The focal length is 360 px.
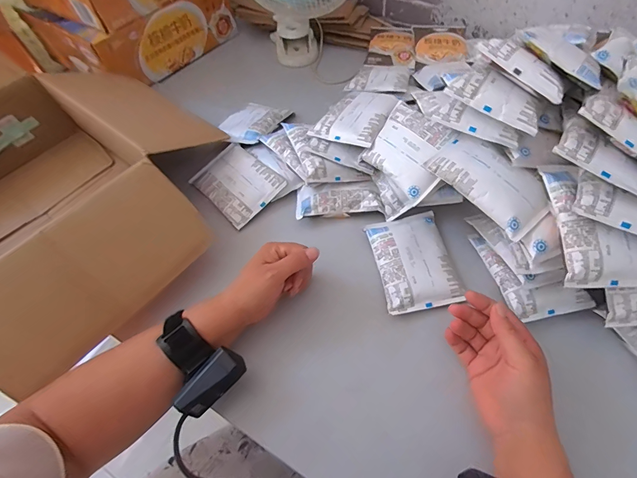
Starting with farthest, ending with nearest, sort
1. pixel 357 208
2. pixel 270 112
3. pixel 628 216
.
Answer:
pixel 270 112 > pixel 357 208 > pixel 628 216

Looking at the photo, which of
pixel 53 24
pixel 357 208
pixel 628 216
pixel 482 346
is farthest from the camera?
pixel 53 24

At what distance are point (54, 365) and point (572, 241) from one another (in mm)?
540

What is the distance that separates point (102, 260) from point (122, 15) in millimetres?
474

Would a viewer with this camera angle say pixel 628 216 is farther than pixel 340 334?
No

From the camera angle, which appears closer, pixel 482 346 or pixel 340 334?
pixel 482 346

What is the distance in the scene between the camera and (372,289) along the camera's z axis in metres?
0.43

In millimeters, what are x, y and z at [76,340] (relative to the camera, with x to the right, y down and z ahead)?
(-260, 110, 412)

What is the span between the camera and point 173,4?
0.70 meters

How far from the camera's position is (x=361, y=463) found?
1.169ft

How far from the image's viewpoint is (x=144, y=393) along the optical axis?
0.38 m

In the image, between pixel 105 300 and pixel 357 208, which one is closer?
pixel 105 300

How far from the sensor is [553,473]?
0.881 ft

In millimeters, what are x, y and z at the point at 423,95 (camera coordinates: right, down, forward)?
(141, -191, 464)

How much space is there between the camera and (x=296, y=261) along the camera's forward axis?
39.4cm

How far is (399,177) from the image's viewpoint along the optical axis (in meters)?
0.43

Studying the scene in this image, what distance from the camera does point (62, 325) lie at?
1.346 ft

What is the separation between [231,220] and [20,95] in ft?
1.32

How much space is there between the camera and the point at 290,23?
694 mm

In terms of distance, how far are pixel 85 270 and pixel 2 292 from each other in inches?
2.86

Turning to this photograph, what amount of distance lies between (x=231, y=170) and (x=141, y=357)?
286 mm

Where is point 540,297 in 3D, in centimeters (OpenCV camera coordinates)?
(25.1, 6.5, 38.3)

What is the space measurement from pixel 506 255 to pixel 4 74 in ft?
3.04
